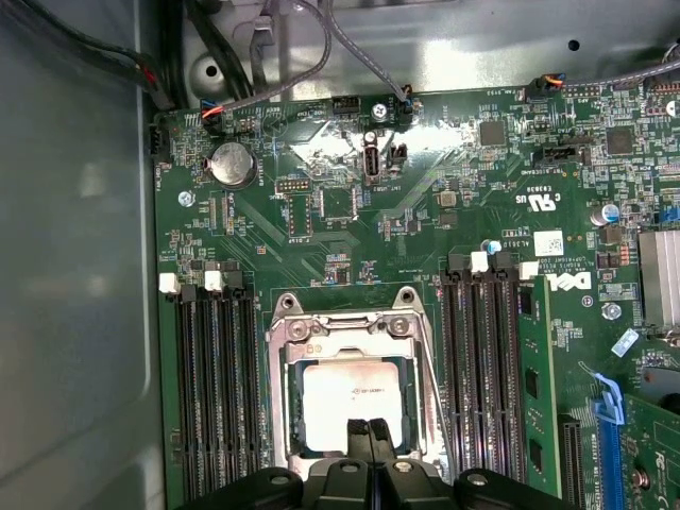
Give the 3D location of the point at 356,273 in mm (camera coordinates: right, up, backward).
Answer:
(8, -6, -197)

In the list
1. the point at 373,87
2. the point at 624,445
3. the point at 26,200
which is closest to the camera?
the point at 26,200

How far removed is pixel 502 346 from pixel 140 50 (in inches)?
8.56

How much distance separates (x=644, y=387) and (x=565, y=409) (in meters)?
0.035

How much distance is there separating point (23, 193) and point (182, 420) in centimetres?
11.9

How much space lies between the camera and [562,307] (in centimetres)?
19.2

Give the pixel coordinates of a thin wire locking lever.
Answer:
(435,388)

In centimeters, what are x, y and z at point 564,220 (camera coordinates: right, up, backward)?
(10.4, 1.9, -19.3)

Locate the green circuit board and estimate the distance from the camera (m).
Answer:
(340, 227), 0.198 m

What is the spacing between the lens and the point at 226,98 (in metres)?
0.218

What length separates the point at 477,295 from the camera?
0.190 metres

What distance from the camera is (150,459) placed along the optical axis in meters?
0.192

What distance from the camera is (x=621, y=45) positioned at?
0.208 m

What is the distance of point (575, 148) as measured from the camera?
18.4cm

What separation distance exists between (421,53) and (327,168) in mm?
79

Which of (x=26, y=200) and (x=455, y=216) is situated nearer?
(x=26, y=200)

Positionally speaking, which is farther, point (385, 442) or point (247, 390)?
point (247, 390)

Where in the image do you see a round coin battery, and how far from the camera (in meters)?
(232, 164), 0.195 meters

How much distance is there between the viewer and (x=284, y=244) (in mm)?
199

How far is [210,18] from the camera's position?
0.222 meters

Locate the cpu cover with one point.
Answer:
(278,356)
